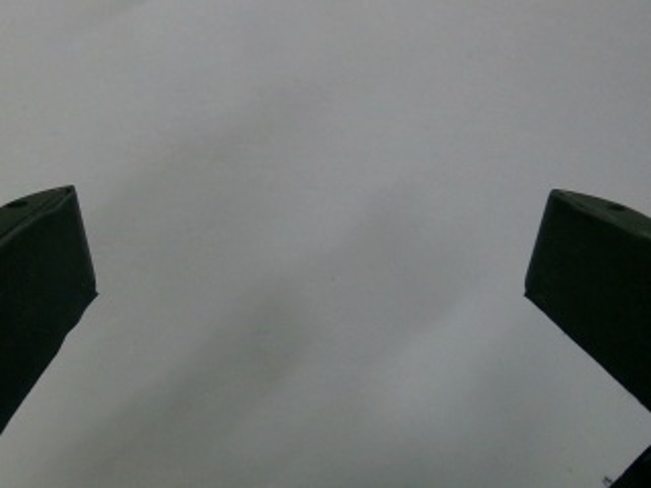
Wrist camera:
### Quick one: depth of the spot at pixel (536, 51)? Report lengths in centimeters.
20.5 cm

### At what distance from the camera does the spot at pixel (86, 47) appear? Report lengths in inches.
7.5 in

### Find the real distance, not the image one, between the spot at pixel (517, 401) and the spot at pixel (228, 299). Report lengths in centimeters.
10.1 cm

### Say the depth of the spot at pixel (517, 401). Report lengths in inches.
5.8 in

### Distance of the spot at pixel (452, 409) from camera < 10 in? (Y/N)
Y

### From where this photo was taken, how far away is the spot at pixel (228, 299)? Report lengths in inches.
6.0 in

